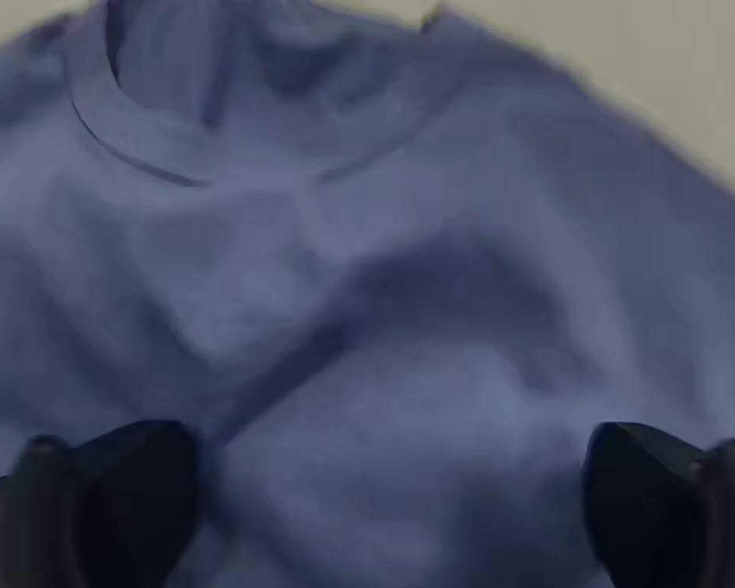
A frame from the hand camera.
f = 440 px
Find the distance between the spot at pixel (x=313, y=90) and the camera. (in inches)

5.8 in

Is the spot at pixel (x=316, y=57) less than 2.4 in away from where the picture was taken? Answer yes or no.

no

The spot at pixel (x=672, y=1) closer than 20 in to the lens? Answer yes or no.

yes

